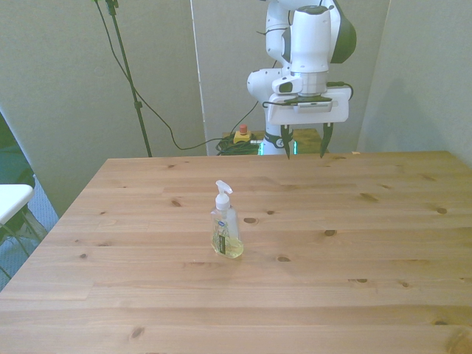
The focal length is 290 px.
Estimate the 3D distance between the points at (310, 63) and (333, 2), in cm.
24.9
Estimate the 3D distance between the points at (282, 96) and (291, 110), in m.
0.04
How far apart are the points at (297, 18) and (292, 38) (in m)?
0.04
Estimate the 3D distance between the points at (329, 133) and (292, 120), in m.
0.10
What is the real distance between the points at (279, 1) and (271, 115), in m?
0.37
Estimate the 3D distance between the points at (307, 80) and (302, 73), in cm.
2.4
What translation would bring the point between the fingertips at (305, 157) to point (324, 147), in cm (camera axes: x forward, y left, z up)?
-2.5, -4.2, 2.3
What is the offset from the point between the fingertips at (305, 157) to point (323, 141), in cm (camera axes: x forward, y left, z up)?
-3.4, -3.7, 3.9
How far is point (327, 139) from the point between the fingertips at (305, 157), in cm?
7.4
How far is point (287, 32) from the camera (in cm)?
68.3
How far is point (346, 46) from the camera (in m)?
0.69
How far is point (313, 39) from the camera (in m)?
0.61
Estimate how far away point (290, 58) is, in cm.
68.8
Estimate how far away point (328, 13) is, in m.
0.61
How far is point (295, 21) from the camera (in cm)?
62.0
